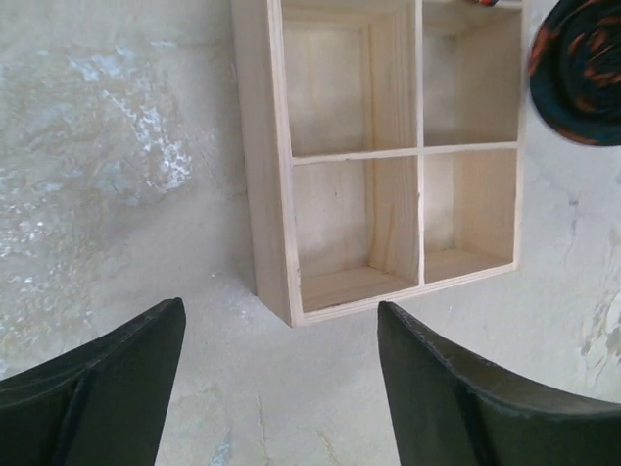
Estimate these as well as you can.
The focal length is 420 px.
The fabric near column 619, row 71 lies to the gripper's right.
The fabric near column 619, row 71 sits 172 mm from the camera.
